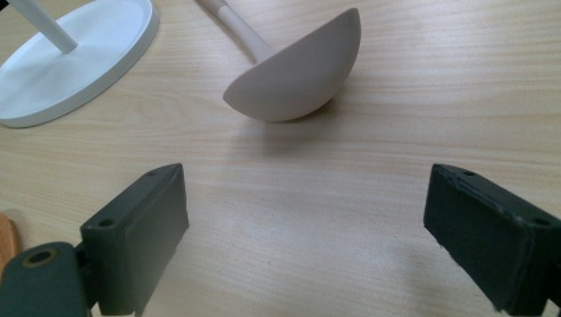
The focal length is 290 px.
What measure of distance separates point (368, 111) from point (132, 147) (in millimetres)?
169

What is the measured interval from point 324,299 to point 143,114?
0.640 ft

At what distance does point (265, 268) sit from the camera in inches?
5.50

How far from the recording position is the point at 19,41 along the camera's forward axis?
0.415 m

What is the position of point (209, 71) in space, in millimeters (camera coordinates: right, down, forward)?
(-59, -72, 239)

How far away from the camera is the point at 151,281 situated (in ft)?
0.243

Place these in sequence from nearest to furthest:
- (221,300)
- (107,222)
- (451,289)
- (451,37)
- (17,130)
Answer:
(107,222), (451,289), (221,300), (451,37), (17,130)

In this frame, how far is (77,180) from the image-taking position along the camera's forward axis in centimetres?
21.1

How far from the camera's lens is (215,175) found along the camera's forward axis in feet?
0.587

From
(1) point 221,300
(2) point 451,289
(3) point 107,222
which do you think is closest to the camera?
(3) point 107,222

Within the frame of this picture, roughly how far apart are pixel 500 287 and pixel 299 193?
3.95 inches

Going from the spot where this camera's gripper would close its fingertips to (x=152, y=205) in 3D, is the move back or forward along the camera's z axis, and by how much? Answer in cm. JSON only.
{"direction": "back", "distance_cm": 3.7}

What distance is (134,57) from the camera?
0.280m

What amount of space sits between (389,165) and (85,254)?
135mm

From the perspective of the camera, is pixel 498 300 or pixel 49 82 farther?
pixel 49 82

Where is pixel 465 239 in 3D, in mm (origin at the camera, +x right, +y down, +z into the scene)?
(49, 22, 76)

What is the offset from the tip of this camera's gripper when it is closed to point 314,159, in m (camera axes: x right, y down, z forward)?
(0.011, -0.006, 0.054)

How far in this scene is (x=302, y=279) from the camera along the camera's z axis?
0.436 feet

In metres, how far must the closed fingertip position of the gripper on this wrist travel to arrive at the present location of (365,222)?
0.048

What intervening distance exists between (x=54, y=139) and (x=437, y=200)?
0.968 ft

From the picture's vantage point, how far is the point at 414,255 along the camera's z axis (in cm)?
12.5

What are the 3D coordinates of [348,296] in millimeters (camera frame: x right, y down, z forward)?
(30, 60, 124)

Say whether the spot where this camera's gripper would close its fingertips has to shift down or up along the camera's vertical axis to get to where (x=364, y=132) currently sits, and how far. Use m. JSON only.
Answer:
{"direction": "up", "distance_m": 0.021}

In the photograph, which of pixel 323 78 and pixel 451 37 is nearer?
pixel 323 78

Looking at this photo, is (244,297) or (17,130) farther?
(17,130)

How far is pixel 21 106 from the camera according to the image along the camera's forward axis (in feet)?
0.912

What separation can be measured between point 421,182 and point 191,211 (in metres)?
0.127
